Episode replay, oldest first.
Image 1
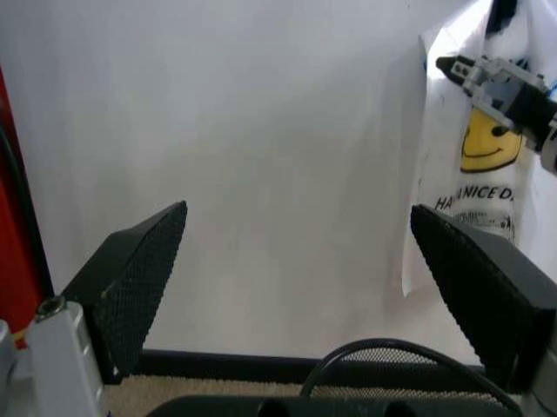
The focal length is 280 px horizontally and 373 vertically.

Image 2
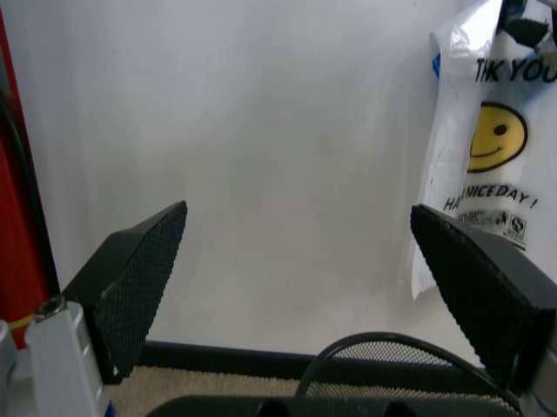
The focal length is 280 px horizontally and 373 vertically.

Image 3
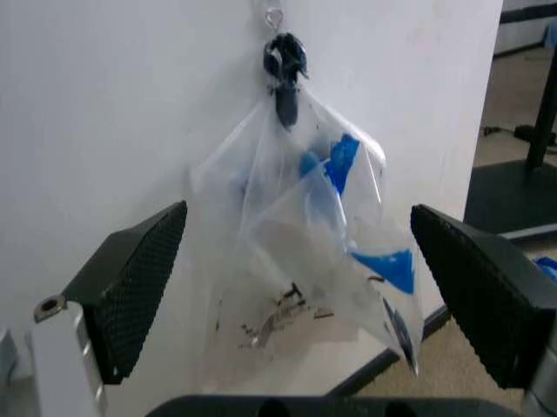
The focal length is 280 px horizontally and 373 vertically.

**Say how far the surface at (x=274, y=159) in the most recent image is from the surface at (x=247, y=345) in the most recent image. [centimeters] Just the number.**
25.4

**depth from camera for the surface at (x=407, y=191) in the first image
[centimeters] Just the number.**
49.0

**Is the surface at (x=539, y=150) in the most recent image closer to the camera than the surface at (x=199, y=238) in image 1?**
No.

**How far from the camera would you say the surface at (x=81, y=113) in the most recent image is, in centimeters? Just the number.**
29.5

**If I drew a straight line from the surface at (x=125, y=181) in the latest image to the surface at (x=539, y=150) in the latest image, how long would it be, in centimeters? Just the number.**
140.7

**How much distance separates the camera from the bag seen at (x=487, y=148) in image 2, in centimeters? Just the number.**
47.3

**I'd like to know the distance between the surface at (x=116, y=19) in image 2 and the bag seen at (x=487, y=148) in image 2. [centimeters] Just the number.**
62.6

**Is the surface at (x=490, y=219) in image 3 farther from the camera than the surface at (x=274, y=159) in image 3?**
Yes.

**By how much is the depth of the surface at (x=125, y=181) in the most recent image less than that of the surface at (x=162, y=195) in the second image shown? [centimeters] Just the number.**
17.9

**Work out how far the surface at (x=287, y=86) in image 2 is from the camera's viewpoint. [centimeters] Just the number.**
45.6

